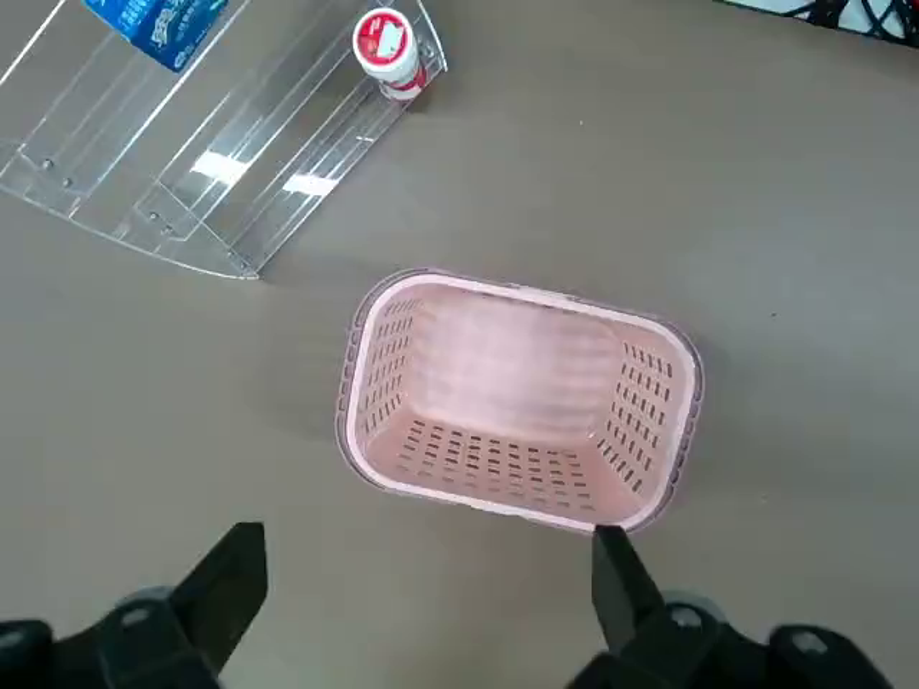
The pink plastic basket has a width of 198 mm.
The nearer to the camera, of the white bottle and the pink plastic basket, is the white bottle.
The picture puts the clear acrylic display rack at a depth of 619 mm.
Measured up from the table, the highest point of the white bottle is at 121 mm.
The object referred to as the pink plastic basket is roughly 296 mm long.
